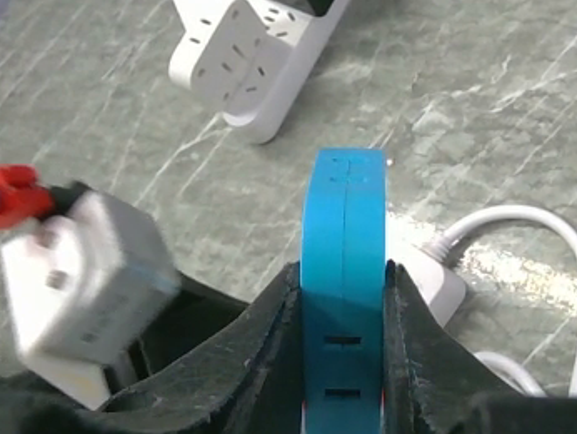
I'm about to grab the adapter at column 90, row 277. How wide is it? (in millimetres)
The width across the adapter at column 90, row 277 works out to 54 mm.
Distance of the adapter at column 90, row 277 from the lens? (in millimetres)
The adapter at column 90, row 277 is at a depth of 193 mm.
Tell me the distance between the camera and the white power strip at column 245, row 54. (in millimetres)
The white power strip at column 245, row 54 appears at a camera distance of 411 mm.
